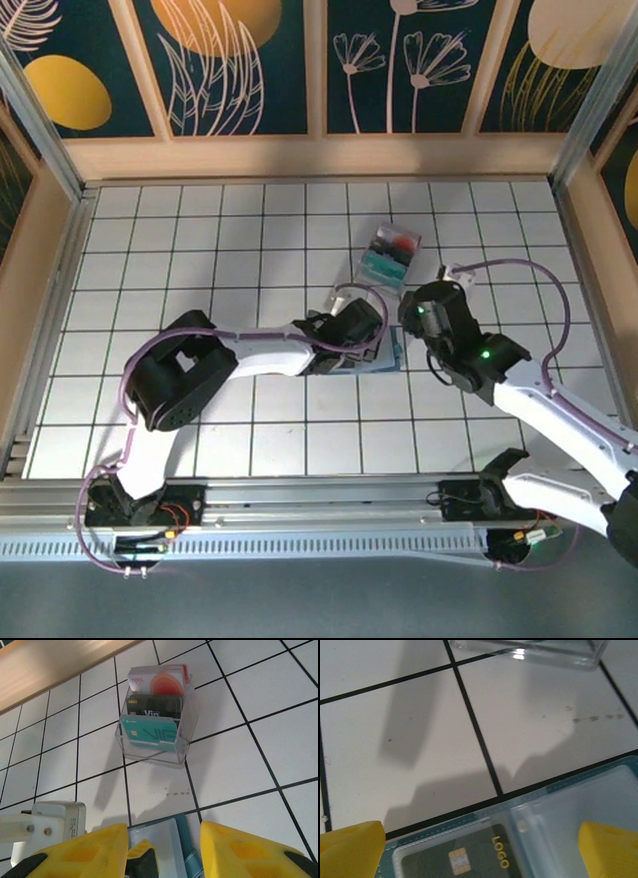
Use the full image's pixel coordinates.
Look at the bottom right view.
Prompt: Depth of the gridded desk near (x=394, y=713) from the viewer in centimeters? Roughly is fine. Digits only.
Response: 13

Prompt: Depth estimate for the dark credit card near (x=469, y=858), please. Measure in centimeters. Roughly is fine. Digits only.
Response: 10

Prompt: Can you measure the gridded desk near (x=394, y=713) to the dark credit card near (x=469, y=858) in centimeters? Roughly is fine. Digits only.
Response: 10

